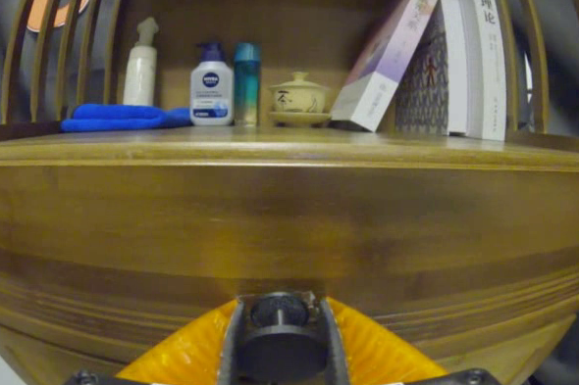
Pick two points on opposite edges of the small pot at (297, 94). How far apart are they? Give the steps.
Real size ≈ 7.0 cm
Opposite edges: (272, 92), (327, 92)
Apparent size = 327 - 272 = 55 px
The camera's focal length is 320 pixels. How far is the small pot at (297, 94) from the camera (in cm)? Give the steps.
Distance from the camera = focal length · real size / apparent size = 320 · 7.0 / 55 = 40.7 cm
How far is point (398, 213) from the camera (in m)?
0.134
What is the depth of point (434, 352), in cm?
15.4
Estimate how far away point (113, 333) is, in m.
0.144
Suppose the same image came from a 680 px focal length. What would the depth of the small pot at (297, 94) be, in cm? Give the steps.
Distance from the camera = focal length · real size / apparent size = 680 · 7.0 / 55 = 86.5 cm
